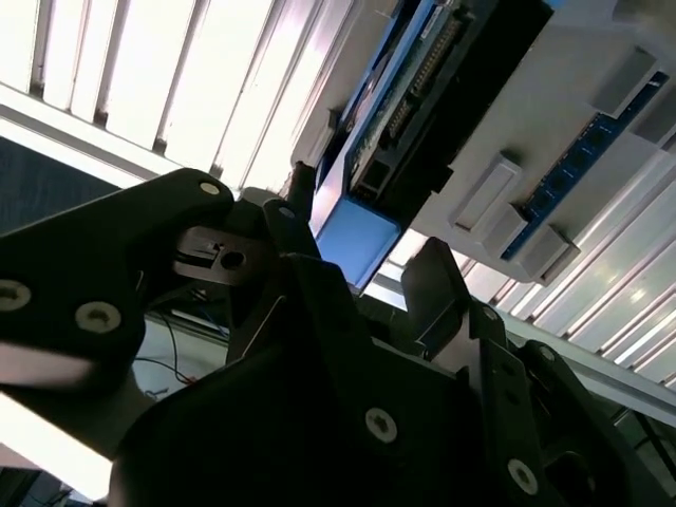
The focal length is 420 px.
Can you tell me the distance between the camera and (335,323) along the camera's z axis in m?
0.08

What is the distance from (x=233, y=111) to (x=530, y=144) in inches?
7.47

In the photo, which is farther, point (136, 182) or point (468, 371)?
point (136, 182)

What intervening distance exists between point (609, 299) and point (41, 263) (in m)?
0.38

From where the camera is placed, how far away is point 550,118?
0.26 metres

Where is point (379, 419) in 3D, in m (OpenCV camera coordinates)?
(0.007, 0.026, 0.064)

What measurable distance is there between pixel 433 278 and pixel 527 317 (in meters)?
0.25

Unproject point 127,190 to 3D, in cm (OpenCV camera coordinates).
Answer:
(-4.6, -1.3, 9.1)

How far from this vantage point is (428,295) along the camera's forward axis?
0.435ft

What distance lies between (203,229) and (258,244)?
0.045ft

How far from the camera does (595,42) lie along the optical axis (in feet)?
0.77

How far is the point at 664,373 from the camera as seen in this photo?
37.7 centimetres

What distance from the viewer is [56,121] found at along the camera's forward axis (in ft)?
0.89

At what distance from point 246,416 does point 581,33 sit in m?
0.27

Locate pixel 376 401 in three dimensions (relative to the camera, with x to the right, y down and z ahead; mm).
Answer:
(6, 24, 66)

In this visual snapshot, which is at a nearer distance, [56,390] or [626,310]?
[56,390]

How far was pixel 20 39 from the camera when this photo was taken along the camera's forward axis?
245 mm

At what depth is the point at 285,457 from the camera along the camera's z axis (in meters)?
0.06

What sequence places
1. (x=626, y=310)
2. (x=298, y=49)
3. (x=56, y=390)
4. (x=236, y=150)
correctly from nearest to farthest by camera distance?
(x=56, y=390) → (x=298, y=49) → (x=236, y=150) → (x=626, y=310)

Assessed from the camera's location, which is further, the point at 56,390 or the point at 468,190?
the point at 468,190

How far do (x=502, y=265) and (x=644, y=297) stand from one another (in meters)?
0.13

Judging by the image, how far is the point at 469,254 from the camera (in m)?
0.31

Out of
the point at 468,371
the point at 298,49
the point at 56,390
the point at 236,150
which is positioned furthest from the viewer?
the point at 236,150
